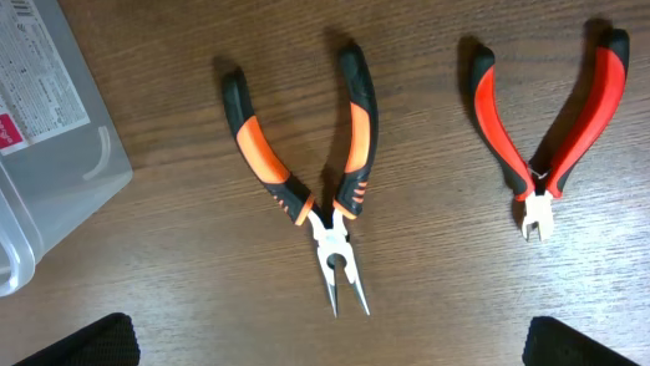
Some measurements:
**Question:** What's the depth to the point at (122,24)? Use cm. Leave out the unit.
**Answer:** 21.7

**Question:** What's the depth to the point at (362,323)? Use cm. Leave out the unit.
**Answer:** 27.2

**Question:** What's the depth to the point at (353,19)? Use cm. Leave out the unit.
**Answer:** 20.1

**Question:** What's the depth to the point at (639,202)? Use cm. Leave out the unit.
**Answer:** 21.6

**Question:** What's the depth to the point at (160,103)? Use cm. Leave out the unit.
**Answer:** 23.2

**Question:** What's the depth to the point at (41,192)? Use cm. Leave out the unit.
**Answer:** 17.4

